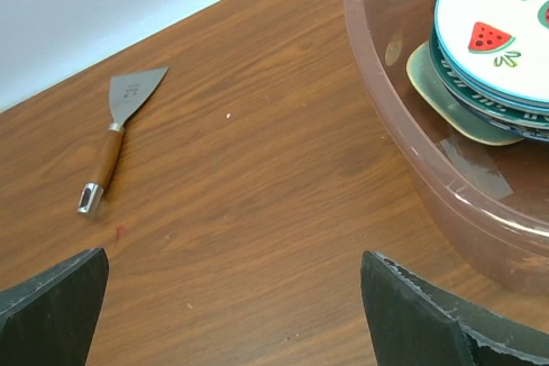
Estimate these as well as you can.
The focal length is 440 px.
Q: Seen from the wrist camera, if the wooden handle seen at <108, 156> were carried over to a box held by the gripper, which way would the wooden handle move, left or right?
A: Right
Q: If the fruit-marked plate seen at <522, 16> had to be moved to sit on the centre marker, should it go right or left?
A: Left
Q: Suppose the planner mirrors the frame horizontally. Which side, right or left, holds the wooden handle?
A: Right
